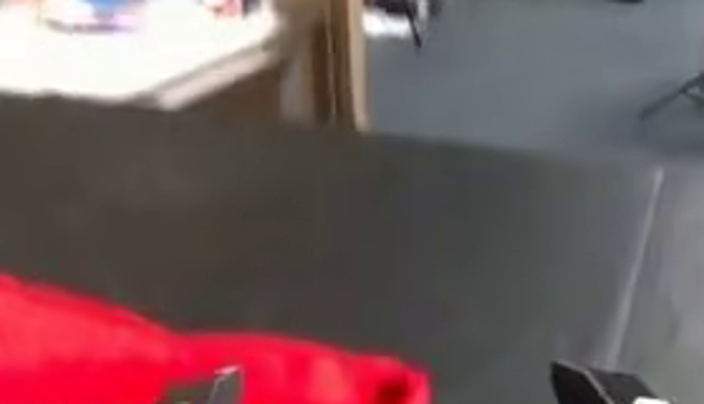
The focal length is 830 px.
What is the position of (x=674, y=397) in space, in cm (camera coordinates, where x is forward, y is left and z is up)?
(35.2, -13.7, -8.3)

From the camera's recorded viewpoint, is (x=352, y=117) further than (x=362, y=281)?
Yes

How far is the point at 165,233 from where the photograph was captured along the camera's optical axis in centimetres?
51.1

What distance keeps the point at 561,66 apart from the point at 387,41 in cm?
101.2

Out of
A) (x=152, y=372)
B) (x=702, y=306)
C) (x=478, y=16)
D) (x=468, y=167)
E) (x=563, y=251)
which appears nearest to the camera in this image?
(x=152, y=372)

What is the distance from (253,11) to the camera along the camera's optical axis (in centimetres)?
115.2

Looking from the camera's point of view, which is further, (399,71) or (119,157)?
(399,71)

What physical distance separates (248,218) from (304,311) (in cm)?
12.1

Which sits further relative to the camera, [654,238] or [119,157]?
[119,157]

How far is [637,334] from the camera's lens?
394 mm

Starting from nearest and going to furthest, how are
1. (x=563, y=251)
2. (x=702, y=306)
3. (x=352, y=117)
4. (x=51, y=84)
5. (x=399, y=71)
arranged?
(x=702, y=306), (x=563, y=251), (x=51, y=84), (x=352, y=117), (x=399, y=71)

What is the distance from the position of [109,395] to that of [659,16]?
16.945 feet

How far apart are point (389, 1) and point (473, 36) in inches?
26.63

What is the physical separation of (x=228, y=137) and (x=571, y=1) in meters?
5.191

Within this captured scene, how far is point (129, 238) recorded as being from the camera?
0.505m

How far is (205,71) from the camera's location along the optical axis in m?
1.031

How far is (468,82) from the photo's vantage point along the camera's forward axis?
3780mm

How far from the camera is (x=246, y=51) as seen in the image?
109.9cm

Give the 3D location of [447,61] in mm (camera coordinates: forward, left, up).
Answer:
(4119, -477, 696)

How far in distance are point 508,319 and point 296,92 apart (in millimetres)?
952

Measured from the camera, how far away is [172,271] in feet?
1.530

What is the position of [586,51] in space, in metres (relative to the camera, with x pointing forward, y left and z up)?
(4.240, -1.206, 0.772)

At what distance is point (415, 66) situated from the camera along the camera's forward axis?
4.087m
